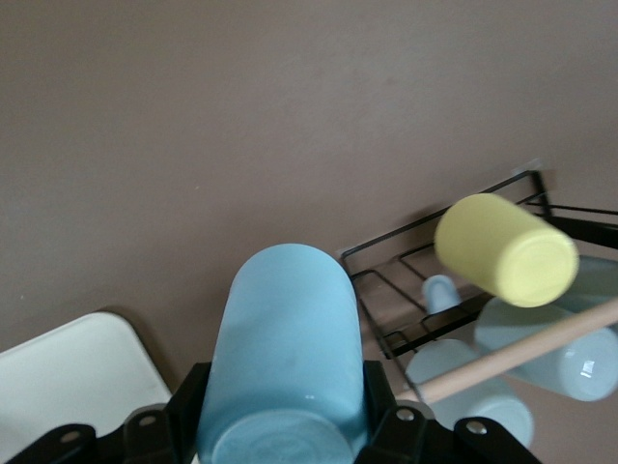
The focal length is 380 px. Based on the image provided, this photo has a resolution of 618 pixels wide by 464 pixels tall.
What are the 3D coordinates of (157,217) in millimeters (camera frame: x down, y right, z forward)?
(-18, -155, 376)

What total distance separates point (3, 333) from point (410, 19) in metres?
0.518

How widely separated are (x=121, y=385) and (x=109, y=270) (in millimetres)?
127

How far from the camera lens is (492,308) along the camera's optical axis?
328mm

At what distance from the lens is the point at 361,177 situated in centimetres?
38.8

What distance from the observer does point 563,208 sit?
40.9cm

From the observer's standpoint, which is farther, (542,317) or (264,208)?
(264,208)

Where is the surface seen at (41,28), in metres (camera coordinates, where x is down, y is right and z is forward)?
(-0.188, -0.246, 0.337)

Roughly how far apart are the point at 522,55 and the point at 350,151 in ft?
0.667

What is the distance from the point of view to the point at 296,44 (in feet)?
1.179

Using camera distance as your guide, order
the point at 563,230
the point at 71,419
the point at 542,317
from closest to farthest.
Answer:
the point at 542,317 → the point at 563,230 → the point at 71,419

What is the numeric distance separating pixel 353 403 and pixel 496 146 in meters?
0.363

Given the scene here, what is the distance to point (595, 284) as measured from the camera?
0.977 ft

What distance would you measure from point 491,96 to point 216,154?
287mm

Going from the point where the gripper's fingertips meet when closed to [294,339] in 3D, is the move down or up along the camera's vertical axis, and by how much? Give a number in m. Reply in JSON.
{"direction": "up", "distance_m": 0.026}

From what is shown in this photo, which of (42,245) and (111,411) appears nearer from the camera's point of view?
(42,245)

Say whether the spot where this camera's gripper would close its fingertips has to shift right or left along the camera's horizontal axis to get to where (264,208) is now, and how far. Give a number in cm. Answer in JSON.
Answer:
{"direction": "left", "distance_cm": 3.9}

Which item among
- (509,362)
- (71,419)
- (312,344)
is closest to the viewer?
(312,344)

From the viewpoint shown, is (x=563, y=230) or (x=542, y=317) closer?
(x=542, y=317)

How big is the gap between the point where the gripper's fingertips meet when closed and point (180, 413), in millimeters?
55

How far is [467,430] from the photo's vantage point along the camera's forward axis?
103mm

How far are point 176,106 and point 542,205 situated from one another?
398 mm

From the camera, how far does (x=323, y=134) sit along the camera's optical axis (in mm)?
377

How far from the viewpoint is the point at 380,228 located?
0.399 metres

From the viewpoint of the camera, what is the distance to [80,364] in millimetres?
392

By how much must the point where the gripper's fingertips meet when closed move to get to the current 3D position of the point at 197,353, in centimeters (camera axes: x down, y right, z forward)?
(6.4, -11.4, 24.0)

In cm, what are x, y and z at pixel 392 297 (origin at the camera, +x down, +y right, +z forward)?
(6.7, 8.9, 41.2)
